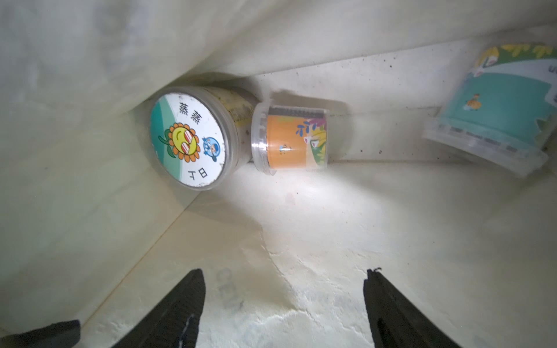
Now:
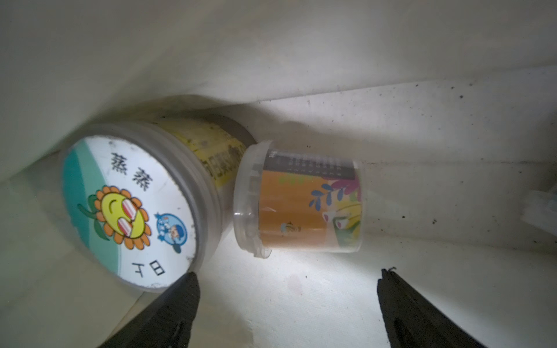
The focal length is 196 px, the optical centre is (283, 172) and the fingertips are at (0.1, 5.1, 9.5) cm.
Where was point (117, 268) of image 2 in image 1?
[179, 175]
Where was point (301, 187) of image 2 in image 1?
[291, 123]
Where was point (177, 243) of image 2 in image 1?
[214, 155]
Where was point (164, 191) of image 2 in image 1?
[208, 123]
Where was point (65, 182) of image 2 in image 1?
[151, 123]
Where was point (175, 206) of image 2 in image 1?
[213, 132]
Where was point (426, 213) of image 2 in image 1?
[375, 147]
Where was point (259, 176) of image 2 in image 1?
[266, 118]
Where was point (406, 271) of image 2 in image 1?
[361, 183]
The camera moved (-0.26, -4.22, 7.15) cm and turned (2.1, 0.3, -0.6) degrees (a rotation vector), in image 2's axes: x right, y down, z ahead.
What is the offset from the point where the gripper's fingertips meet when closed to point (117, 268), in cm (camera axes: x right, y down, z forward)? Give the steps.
Match in image 1: (179, 175)
Lens distortion: small
Without the rotation = (179, 175) rotated by (-2.1, -0.3, 0.6) degrees = (177, 181)
Disparity in y = 181 - 268 = -87 px
Pixels from centre = 181 - 172 = 9 px
Depth = (focal length * move down - pixels from centre * move ahead) / disparity = (196 * (-4.22) - 9 * 7.15) / (-87) = (-827.12 - 64.35) / (-87) = -891.47 / (-87) = 10.2 cm
Right of the camera ≈ -8.7 cm
Down from the camera ≈ 4.7 cm
From the fingertips = (right, down, depth) - fingertips = (-8.7, 4.7, 10.2) - (0.1, 5.1, 9.5) = (-8.8, -0.4, 0.7) cm
Between the fingers? no
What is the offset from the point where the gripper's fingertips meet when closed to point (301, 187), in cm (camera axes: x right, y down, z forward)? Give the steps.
Match in image 1: (291, 123)
Lens distortion: small, but non-square pixels can throw off triangulation
Estimated depth ≈ 10.0 cm
Right of the camera = (x - centre x) * depth / focal length = (301 - 283) * 10.0 / 196 = 0.9 cm
Down from the camera = (y - centre y) * depth / focal length = (187 - 172) * 10.0 / 196 = 0.8 cm
From the fingertips = (right, down, depth) - fingertips = (0.9, 0.8, 10.0) - (0.1, 5.1, 9.5) = (0.8, -4.3, 0.5) cm
Between the fingers? no
